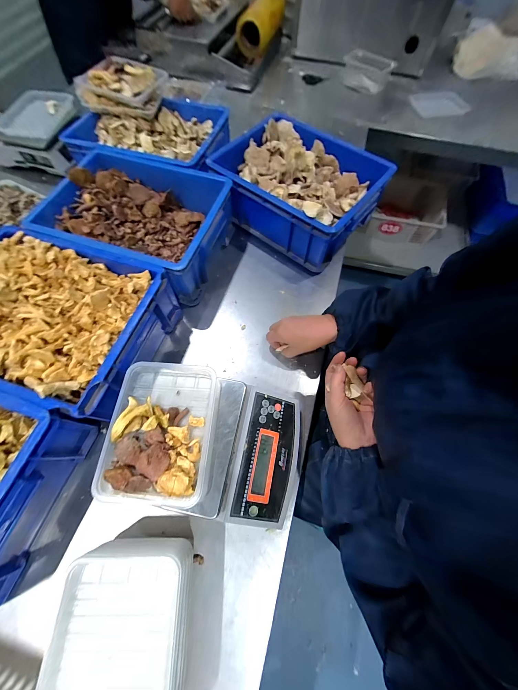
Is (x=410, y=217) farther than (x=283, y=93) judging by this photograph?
Yes

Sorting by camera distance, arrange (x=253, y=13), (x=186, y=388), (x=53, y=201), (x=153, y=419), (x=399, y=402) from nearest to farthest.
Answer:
(x=399, y=402), (x=153, y=419), (x=186, y=388), (x=53, y=201), (x=253, y=13)

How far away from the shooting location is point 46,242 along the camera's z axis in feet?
1.466

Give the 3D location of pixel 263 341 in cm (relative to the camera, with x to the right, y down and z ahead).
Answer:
(1.0, -0.7, 50.8)

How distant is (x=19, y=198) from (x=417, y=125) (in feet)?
4.062

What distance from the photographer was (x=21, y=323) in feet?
1.265

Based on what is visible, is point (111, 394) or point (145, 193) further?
point (145, 193)

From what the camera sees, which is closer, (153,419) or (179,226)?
(153,419)

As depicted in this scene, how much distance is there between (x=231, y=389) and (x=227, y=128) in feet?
2.308

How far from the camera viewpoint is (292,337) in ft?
1.421

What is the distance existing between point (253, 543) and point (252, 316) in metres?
0.392

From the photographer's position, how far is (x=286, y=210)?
49.0cm

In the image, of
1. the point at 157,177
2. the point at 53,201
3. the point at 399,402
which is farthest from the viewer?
the point at 157,177

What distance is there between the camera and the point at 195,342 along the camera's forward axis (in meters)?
0.505

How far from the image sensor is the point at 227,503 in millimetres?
334

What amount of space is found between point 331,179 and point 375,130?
19.24 inches

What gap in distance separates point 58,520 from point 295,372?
0.444 m

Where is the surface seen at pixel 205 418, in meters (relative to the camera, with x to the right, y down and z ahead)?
(-0.076, 0.104, 0.356)

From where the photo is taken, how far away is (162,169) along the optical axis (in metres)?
0.549

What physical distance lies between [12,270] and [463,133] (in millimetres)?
1350

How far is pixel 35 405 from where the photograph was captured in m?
0.328

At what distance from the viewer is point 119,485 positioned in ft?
1.041

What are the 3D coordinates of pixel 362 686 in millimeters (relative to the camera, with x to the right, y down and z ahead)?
(335, 1106, 810)
